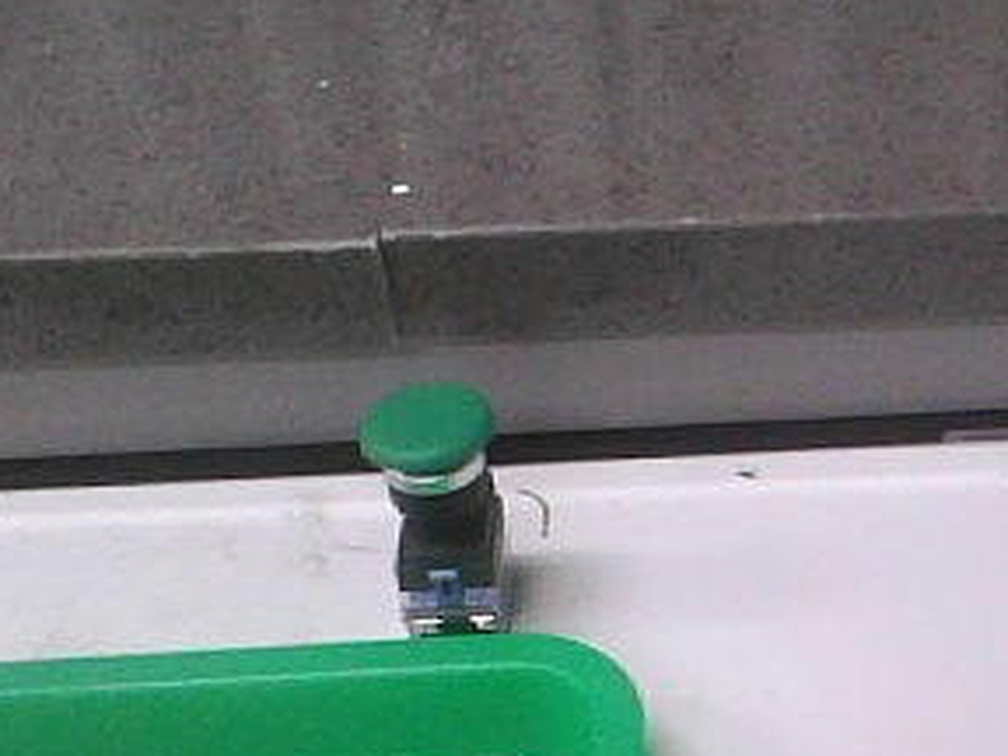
i wonder if the green button near (435,425) is wider than 2 inches
[A] No
[B] Yes
[A] No
Along the viewing direction, how far away is the green button near (435,425)?
[A] 37 inches
[B] 19 inches
[B] 19 inches
